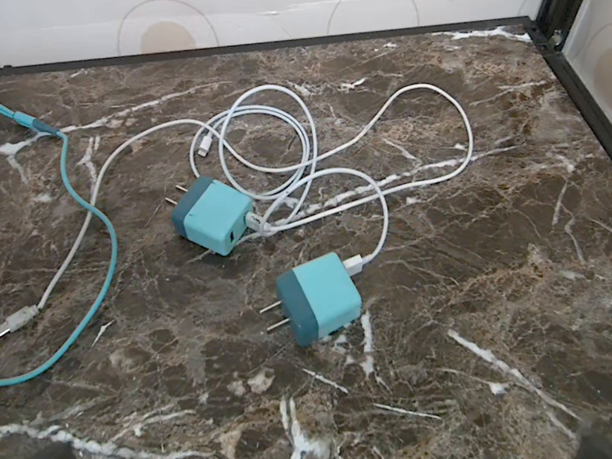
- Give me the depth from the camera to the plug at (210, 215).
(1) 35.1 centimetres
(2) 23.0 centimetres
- 1
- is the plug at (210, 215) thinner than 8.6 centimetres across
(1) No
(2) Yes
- 2
